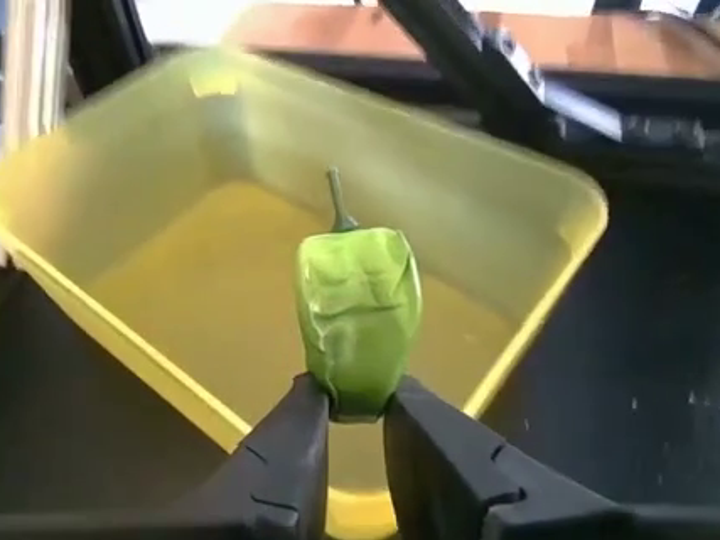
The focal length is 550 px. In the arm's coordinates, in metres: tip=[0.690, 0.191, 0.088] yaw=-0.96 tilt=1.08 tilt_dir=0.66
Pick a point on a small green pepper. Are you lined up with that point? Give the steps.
Small green pepper: pixel (356, 321)
Spot straight below the gripper: (365, 398)
Offset right in the picture ≈ -0.001 m
Offset up in the picture ≈ -0.003 m
Picture right, in the arm's axes = (cos(yaw), sin(yaw)) = (cos(-0.96), sin(-0.96)) = (0.574, -0.819)
Picture up, in the arm's axes = (-sin(yaw), cos(yaw)) = (0.819, 0.574)
Move = offset right × picture right + offset up × picture up = -0.001 × (0.574, -0.819) + (-0.003) × (0.819, 0.574) = (-0.003, -0.001) m
New position = tip + move = (0.690, 0.191) + (-0.003, -0.001) = (0.687, 0.190) m
Distance to move = √((-0.003)² + (-0.001)²) = 0.003 m
Lined up (within 0.02 m)? 0.003 < 0.02, so yes
